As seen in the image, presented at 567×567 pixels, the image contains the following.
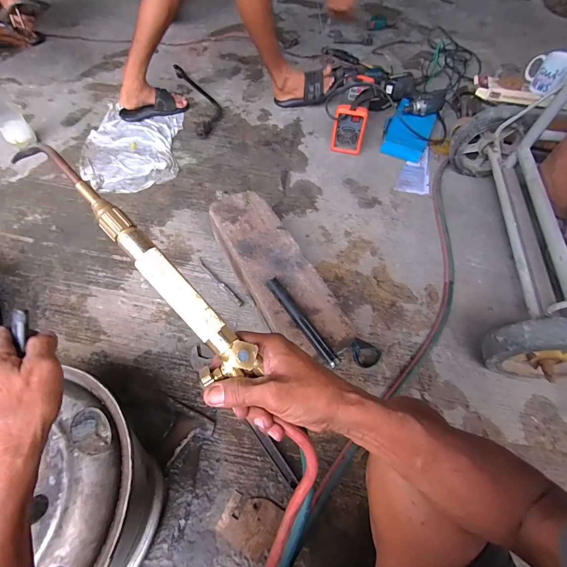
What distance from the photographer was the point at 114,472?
0.494 m

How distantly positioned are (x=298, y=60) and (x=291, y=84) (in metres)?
0.464

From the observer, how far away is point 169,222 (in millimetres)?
1001

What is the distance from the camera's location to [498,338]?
667 mm

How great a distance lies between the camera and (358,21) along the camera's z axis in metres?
1.904

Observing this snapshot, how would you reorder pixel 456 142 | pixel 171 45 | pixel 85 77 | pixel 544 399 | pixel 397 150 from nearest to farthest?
1. pixel 544 399
2. pixel 456 142
3. pixel 397 150
4. pixel 85 77
5. pixel 171 45

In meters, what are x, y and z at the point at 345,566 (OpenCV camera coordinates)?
(0.119, 0.545, 0.588)

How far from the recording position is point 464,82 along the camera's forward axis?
1.292 m

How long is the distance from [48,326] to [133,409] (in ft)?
1.172

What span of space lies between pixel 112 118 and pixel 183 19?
1.021 meters

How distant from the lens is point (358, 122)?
108.4 cm

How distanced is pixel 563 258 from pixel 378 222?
0.480 meters

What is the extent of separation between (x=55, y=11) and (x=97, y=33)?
417 millimetres

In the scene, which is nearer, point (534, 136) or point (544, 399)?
point (544, 399)

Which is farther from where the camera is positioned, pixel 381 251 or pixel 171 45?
pixel 171 45

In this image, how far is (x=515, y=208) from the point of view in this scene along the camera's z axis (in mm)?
962

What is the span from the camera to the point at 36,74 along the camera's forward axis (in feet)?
4.791

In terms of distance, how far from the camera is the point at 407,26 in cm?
178.8

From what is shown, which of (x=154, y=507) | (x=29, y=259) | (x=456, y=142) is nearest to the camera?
(x=154, y=507)

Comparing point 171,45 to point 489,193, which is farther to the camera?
point 171,45

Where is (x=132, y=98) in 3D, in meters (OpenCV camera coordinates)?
(-0.601, -0.735, 1.215)

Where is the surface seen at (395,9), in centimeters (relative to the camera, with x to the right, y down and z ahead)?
(75.9, -185.5, 206.8)

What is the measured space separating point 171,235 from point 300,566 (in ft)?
2.911
